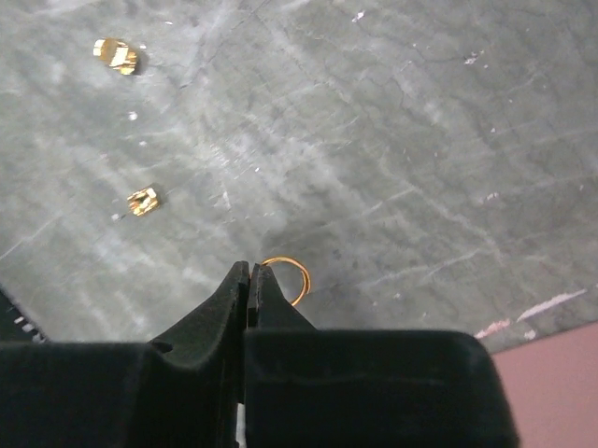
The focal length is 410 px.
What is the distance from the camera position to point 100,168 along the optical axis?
16.2 cm

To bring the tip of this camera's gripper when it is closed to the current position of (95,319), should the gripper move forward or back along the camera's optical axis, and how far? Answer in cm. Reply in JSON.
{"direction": "forward", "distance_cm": 4.1}

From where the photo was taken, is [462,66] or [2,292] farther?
[2,292]

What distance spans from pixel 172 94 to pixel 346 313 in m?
0.110

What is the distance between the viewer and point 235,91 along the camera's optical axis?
0.474ft

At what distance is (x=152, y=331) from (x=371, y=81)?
14.5cm

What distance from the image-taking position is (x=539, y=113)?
135mm

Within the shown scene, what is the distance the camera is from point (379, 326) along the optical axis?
0.558ft

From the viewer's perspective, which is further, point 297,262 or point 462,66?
point 297,262

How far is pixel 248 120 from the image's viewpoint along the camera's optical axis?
14.7 centimetres

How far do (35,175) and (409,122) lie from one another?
15.5cm

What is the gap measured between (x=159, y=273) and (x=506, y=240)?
5.50 inches

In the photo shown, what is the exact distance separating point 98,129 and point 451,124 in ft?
0.434

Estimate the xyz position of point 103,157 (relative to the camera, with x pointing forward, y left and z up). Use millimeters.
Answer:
(160, 80, 27)

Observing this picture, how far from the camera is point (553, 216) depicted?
146mm

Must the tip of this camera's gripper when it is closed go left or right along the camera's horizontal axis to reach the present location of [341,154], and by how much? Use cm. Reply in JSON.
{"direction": "right", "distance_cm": 3.2}

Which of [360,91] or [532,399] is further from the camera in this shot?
[532,399]

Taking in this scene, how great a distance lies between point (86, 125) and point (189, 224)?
0.187ft

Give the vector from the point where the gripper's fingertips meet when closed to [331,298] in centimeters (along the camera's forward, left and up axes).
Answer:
(2.0, -3.0, -1.3)

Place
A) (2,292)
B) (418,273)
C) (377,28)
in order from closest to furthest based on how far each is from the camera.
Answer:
(377,28) < (418,273) < (2,292)

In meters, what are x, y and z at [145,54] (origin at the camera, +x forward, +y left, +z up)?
(0.144, 0.056, 0.062)

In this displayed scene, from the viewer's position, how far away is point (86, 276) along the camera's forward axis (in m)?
0.182

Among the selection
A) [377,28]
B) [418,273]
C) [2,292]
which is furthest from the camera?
[2,292]

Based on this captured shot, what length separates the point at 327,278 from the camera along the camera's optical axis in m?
0.166

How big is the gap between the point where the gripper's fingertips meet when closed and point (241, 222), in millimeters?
24

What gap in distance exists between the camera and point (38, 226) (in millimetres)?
176

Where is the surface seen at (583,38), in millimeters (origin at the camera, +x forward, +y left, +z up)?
(127, -85, 56)
